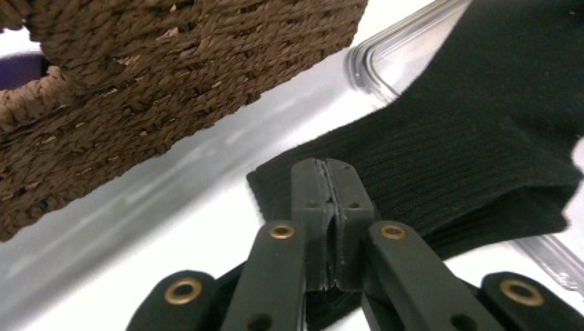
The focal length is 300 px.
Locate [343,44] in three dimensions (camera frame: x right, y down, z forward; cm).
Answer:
(3.2, -7.6, 18.7)

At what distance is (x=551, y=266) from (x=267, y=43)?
174 millimetres

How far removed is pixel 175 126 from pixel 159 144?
11 mm

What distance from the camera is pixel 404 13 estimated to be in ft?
0.713

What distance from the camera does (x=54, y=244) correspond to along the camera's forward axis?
121 millimetres

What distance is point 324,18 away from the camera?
15.3cm

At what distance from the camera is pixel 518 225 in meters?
0.130

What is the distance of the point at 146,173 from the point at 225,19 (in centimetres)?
7.7

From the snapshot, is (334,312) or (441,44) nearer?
(334,312)

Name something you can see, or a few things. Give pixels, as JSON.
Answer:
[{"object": "ribbed sock", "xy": [468, 138]}]

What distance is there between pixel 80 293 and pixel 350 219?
111 mm

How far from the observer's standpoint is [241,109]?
16.2 cm

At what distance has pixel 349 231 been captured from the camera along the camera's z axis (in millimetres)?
77

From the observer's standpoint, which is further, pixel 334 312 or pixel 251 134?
pixel 251 134

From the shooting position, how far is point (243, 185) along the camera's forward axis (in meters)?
0.144

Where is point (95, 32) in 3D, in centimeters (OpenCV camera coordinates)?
(-5.1, -3.5, 7.7)

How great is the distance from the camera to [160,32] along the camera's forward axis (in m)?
0.096

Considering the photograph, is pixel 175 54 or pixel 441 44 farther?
pixel 441 44
